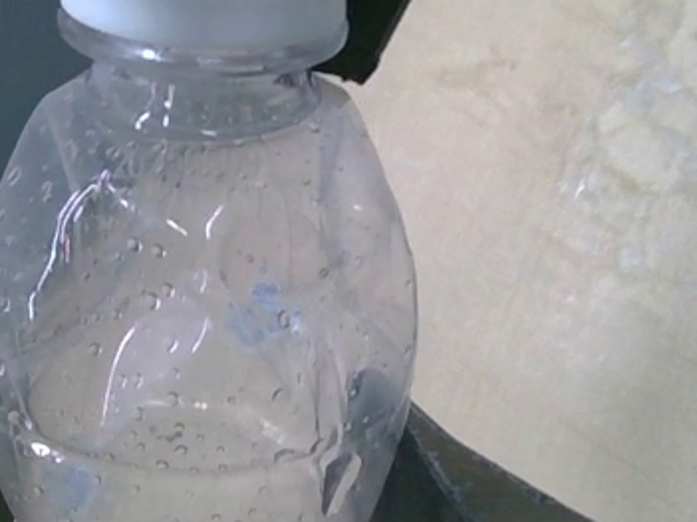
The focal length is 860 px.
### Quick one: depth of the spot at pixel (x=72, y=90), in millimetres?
94mm

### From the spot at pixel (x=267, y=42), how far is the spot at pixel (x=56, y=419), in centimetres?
4.8cm

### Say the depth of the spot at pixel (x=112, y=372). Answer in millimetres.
91mm

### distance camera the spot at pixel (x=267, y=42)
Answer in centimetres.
8.6cm

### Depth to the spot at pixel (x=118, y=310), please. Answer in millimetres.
90mm

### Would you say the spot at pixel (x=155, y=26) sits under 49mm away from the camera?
Nope

